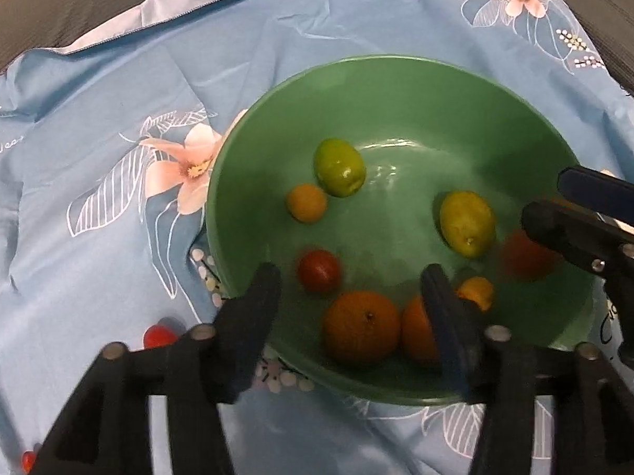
Q1. Tell me the width of the red cherry tomato at (320, 276) in the real world.
Options: 24 mm | 41 mm
A1. 24 mm

Q2. how far is the green bowl at (430, 127) from the blue flowered cloth at (113, 113) in real life
Options: 332 mm | 164 mm
A2. 332 mm

